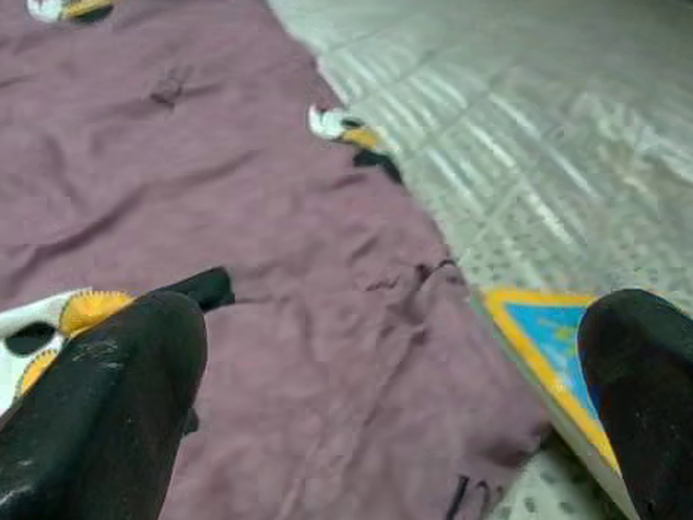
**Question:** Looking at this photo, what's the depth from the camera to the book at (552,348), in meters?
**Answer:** 0.340

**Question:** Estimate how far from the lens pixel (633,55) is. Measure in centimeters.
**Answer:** 102.2

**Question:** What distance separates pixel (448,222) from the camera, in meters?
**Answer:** 0.478

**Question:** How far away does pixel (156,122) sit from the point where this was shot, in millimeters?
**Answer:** 461

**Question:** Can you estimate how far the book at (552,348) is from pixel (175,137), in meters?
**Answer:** 0.305

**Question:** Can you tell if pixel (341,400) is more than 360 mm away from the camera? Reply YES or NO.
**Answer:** NO

